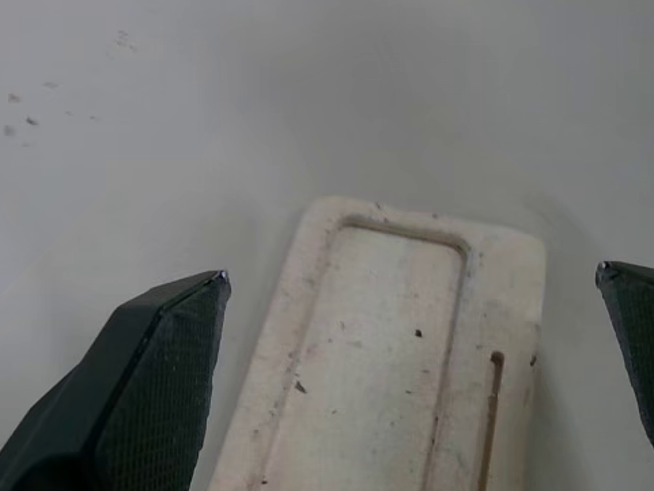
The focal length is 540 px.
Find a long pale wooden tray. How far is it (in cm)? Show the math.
Location: (371, 465)
Endpoints: (244, 388), (528, 416)
Apparent size = sqrt((528 - 244)**2 + (416 - 388)**2) = 285 px
Actual size ~ 6.7 cm
Depth = focal length * actual size / apparent size = 540 * 6.7 / 285 = 12.7 cm
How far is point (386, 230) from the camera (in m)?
0.15
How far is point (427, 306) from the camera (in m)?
0.14
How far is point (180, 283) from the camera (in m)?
0.09
